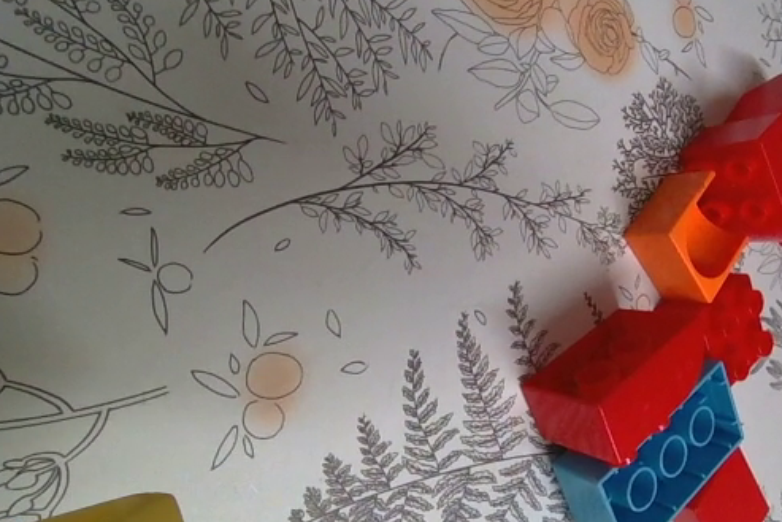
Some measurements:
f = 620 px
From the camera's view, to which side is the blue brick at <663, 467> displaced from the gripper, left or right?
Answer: Right.
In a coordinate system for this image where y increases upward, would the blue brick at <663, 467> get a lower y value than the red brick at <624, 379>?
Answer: Yes.
